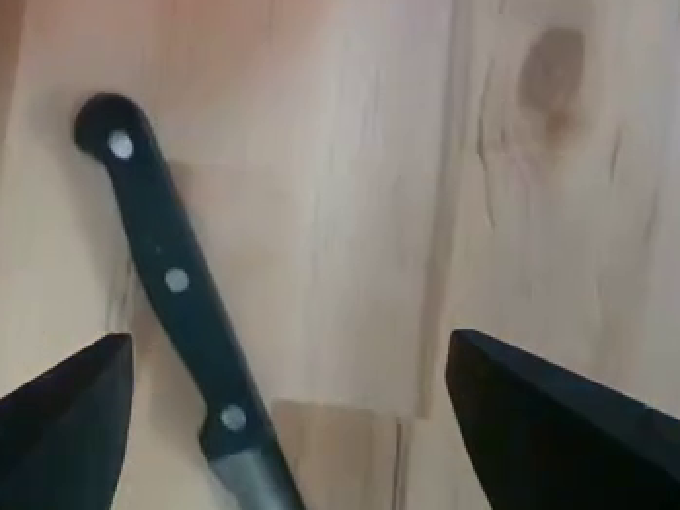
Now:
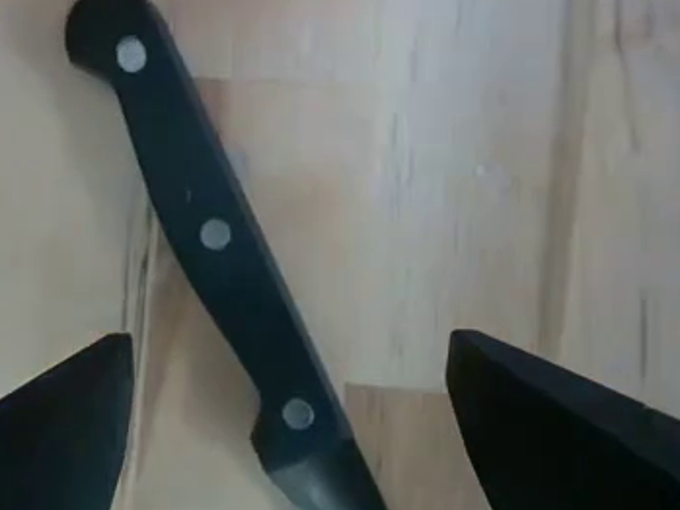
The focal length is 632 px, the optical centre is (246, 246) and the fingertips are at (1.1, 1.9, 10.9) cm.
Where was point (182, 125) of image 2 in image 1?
[157, 196]
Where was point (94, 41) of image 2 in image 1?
[94, 132]
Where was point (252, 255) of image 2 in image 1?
[204, 297]
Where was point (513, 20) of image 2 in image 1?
[411, 134]
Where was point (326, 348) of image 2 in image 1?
[257, 370]
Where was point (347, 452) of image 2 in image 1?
[271, 449]
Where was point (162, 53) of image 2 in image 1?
[145, 144]
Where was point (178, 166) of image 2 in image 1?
[152, 227]
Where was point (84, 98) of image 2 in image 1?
[84, 172]
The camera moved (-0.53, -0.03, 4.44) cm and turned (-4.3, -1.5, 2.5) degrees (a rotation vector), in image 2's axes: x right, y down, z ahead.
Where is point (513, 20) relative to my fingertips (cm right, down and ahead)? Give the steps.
In image 1: (411, 134)
Lens distortion: small
Without the rotation = (411, 134) rotated by (4.3, 1.5, -2.5) degrees = (426, 76)
Parallax in x = 426 - 513 = -87 px
Pixels from centre = 426 - 246 = 180 px
Depth = (focal length * move right - pixels from centre * move ahead) / parallax = (632 * (-0.53) - 180 * 4.44) / (-87) = (-334.96 - 799.2) / (-87) = -1134.16 / (-87) = 13.0 cm
Right of the camera = (x - centre x) * depth / focal length = (513 - 246) * 13.0 / 632 = 5.5 cm
Down from the camera = (y - centre y) * depth / focal length = (20 - 246) * 13.0 / 632 = -4.6 cm
From the fingertips = (right, down, depth) - fingertips = (5.5, -4.6, 13.0) - (1.1, 1.9, 10.9) = (4.4, -6.5, 2.1) cm
If I closed now, would that point be between the fingertips? no
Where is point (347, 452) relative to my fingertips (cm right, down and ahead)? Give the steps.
In image 1: (271, 449)
Lens distortion: small
Without the rotation = (271, 449) rotated by (4.3, 1.5, -2.5) degrees = (295, 396)
Parallax in y = 396 - 452 = -56 px
Pixels from centre = 396 - 246 = 150 px
Depth = (focal length * move down - pixels from centre * move ahead) / parallax = (632 * (-0.03) - 150 * 4.44) / (-56) = (-18.96 - 666) / (-56) = -684.96 / (-56) = 12.2 cm
Right of the camera = (x - centre x) * depth / focal length = (347 - 246) * 12.2 / 632 = 1.9 cm
Down from the camera = (y - centre y) * depth / focal length = (452 - 246) * 12.2 / 632 = 4.0 cm
From the fingertips = (right, down, depth) - fingertips = (1.9, 4.0, 12.2) - (1.1, 1.9, 10.9) = (0.8, 2.1, 1.3) cm
If I closed now, would that point be between the fingertips? no
